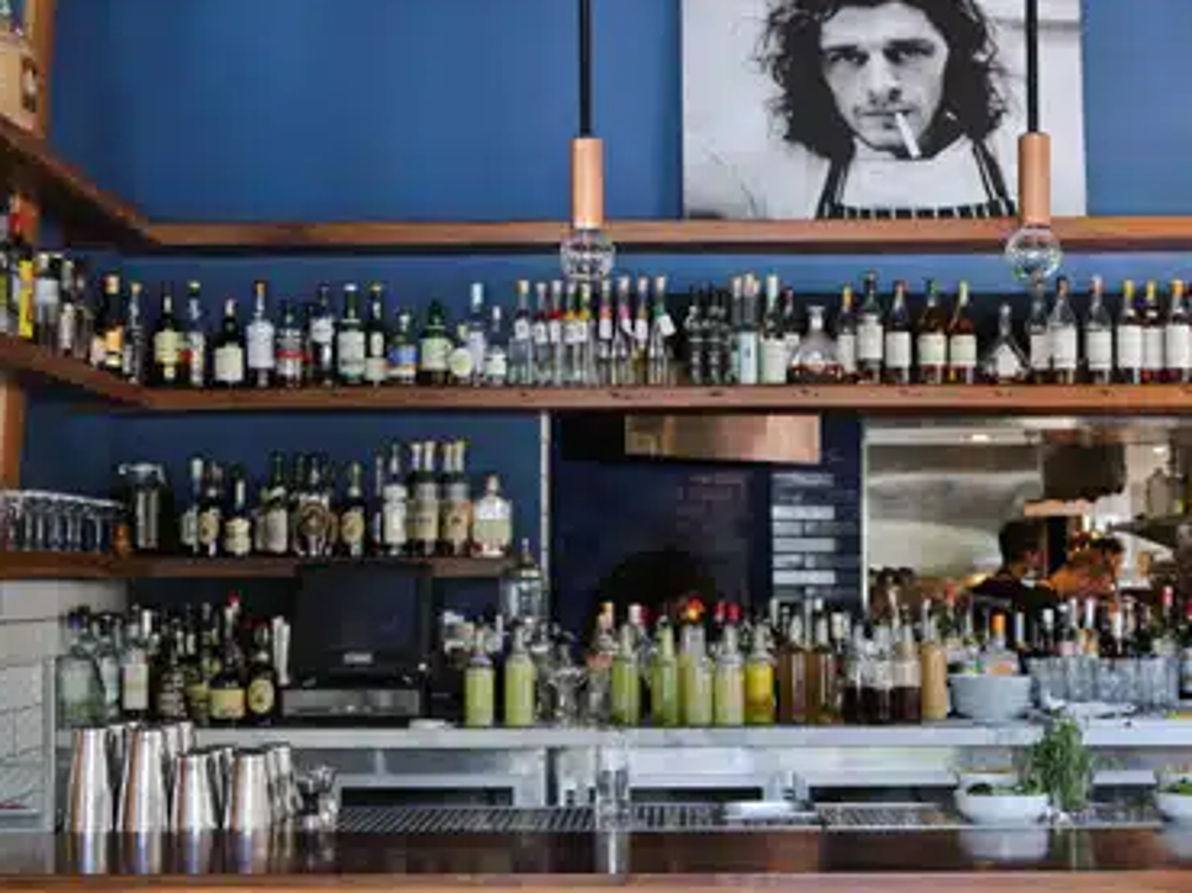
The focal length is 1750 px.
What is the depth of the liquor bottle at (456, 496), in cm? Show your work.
Edge pixels: (456, 438), (456, 555)
True size ~ 37.0 cm
Size in the image = 555 - 438 = 117 px
Depth = focal length * true size / size in the image = 1750 * 37.0 / 117 = 553.4 cm
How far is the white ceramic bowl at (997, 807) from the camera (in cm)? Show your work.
Edge pixels: (955, 806), (1052, 811)
True size ~ 19.3 cm
Size in the image = sqrt((1052 - 955)**2 + (811 - 806)**2) = 97 px
Depth = focal length * true size / size in the image = 1750 * 19.3 / 97 = 348.2 cm
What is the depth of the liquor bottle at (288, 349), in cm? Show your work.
Edge pixels: (290, 301), (290, 386)
True size ~ 26.6 cm
Size in the image = 386 - 301 = 85 px
Depth = focal length * true size / size in the image = 1750 * 26.6 / 85 = 547.6 cm
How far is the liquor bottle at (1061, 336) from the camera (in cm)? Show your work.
Edge pixels: (1061, 277), (1066, 383)
True size ~ 33.1 cm
Size in the image = sqrt((1066 - 1061)**2 + (383 - 277)**2) = 106 px
Depth = focal length * true size / size in the image = 1750 * 33.1 / 106 = 546.5 cm
